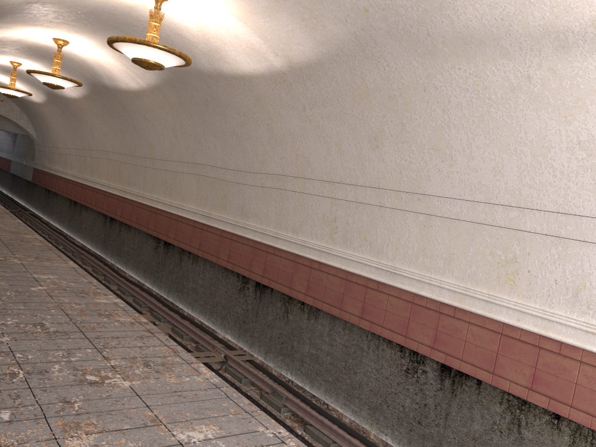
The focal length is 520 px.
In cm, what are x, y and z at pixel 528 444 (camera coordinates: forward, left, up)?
(518, -232, -222)

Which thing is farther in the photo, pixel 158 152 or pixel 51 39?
pixel 158 152

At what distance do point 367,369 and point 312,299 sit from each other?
1388 millimetres

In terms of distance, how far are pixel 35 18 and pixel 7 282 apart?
13.9 feet

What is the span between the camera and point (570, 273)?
4.92 meters

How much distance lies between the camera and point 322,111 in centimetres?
701

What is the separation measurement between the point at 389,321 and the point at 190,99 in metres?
5.72

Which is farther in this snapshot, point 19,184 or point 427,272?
point 19,184

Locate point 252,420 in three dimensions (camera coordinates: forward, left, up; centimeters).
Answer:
(423, 37, -161)

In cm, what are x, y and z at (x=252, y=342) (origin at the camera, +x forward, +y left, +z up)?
(905, 79, -209)

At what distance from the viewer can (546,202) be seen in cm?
500

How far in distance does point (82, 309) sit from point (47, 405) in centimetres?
271

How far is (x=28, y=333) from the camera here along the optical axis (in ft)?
17.2

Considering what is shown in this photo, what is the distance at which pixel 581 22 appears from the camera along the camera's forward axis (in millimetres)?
3896

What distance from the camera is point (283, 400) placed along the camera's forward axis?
23.1ft

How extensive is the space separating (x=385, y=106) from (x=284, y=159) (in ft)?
8.39

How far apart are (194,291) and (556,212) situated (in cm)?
772

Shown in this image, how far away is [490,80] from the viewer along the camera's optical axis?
484 centimetres

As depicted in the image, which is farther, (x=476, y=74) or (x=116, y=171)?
(x=116, y=171)

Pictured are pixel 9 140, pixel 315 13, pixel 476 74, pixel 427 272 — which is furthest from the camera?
pixel 9 140

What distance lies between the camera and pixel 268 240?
348 inches

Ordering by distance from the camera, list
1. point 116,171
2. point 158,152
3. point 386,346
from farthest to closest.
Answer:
point 116,171, point 158,152, point 386,346

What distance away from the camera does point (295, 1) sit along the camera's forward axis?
5490mm
